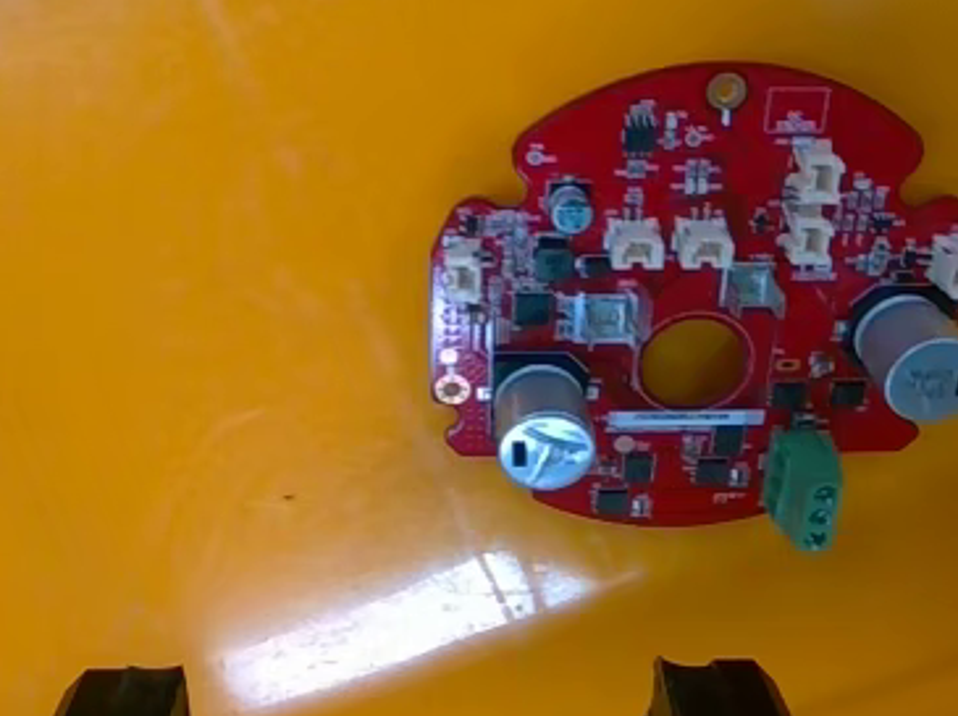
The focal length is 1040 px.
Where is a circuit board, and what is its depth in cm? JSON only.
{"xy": [775, 211], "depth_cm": 16.7}
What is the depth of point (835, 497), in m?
0.176
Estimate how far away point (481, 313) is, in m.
0.174
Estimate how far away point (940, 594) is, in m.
0.204
